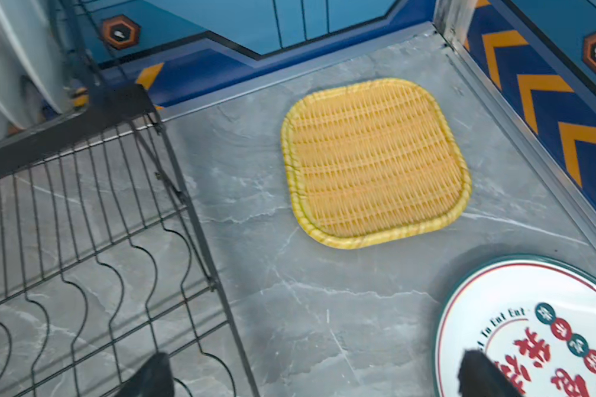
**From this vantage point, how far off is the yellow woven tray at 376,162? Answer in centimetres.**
around 47.7 centimetres

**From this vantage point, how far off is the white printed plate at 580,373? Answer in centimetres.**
around 35.4 centimetres

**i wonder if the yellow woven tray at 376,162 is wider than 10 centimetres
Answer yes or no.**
yes

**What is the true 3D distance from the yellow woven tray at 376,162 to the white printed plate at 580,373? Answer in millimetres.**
around 267 millimetres

